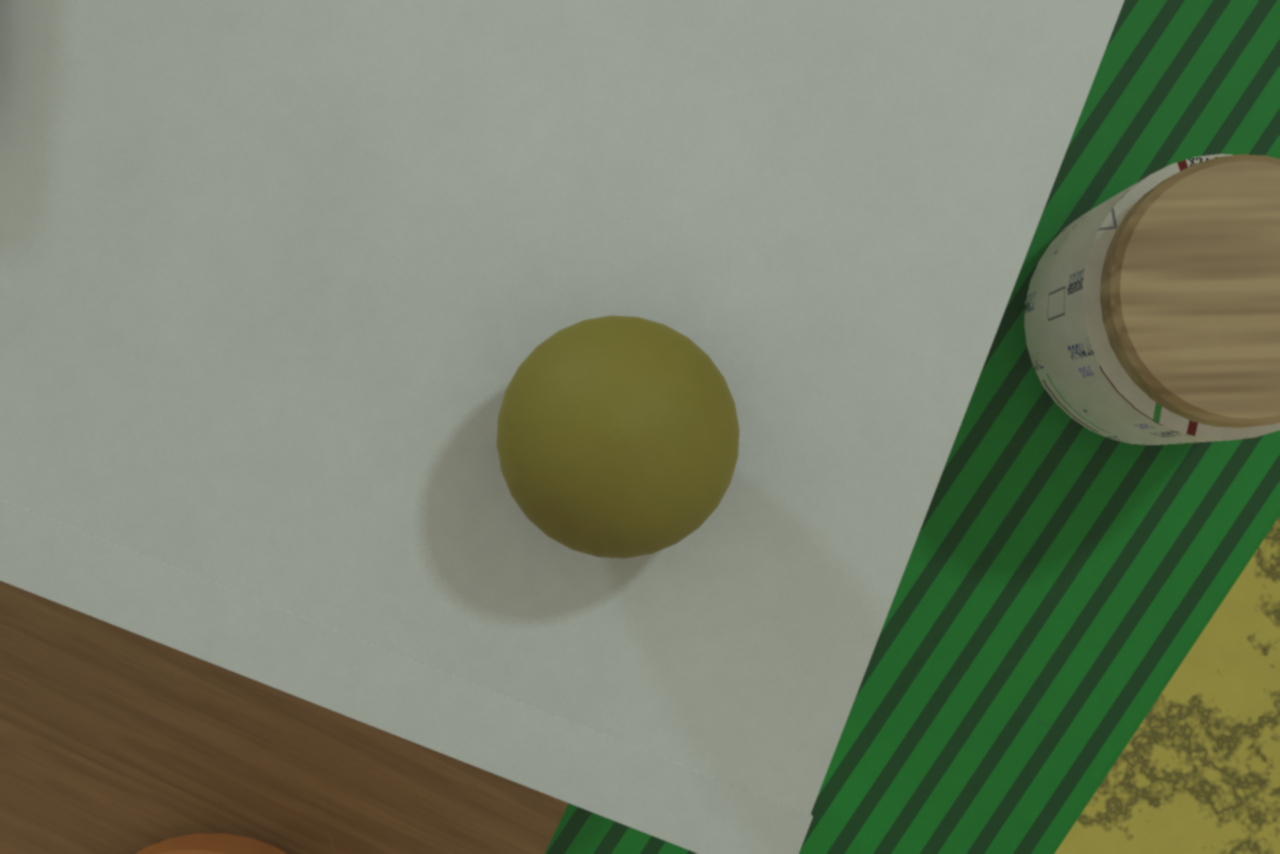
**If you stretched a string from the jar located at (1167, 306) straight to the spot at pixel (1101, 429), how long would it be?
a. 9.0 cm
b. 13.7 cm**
a.

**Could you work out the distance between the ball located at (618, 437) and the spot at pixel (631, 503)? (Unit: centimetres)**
1.1 cm.

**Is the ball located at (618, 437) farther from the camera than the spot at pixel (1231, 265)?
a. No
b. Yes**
a.

